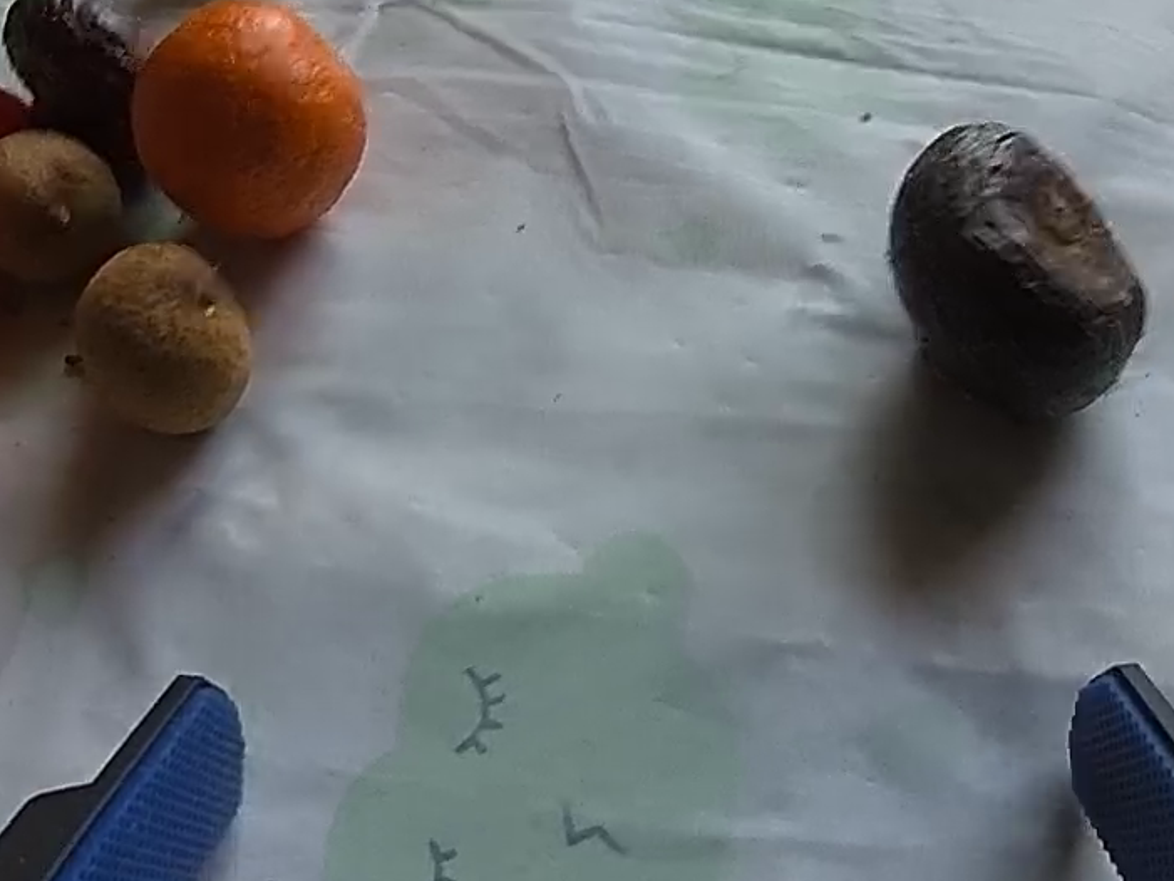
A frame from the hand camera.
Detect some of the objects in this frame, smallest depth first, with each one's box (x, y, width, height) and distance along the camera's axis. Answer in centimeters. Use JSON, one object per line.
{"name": "dark brown avocado", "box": [889, 122, 258, 298], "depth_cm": 12.1}
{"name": "brown kiwi", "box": [70, 241, 183, 194], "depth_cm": 12.7}

